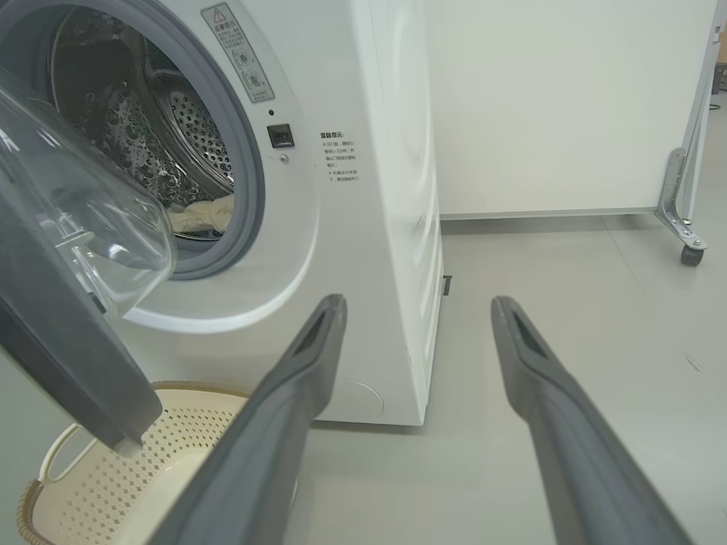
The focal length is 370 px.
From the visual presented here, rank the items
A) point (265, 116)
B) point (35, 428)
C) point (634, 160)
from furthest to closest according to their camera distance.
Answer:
point (634, 160) → point (35, 428) → point (265, 116)

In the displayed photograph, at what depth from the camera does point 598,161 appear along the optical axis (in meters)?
0.828

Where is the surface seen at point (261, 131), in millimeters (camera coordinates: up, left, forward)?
(125, 89, 341)

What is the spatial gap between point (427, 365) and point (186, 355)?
0.345m

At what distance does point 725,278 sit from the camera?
0.696 metres

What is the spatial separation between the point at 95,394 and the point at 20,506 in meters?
0.348

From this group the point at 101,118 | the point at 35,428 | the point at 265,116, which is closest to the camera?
the point at 265,116

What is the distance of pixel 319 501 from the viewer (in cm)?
50.2

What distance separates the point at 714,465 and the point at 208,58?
2.392ft

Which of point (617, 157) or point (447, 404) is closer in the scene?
point (447, 404)

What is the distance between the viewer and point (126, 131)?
2.068 feet

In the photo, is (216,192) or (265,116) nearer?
(265,116)

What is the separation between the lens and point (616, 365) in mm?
583

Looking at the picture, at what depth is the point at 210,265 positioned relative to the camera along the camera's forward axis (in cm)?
45.0

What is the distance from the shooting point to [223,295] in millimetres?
476

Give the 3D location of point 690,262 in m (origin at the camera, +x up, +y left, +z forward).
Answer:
(0.022, -0.724, 0.746)

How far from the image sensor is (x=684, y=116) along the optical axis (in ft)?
2.419

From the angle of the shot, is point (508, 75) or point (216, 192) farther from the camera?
point (508, 75)

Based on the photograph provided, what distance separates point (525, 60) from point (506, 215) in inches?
14.26

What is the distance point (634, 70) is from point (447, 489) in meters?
0.874

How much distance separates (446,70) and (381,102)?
582 mm

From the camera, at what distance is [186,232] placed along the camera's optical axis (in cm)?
54.6

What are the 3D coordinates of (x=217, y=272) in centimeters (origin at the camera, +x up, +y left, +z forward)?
(0.0, 17.0, 45.8)
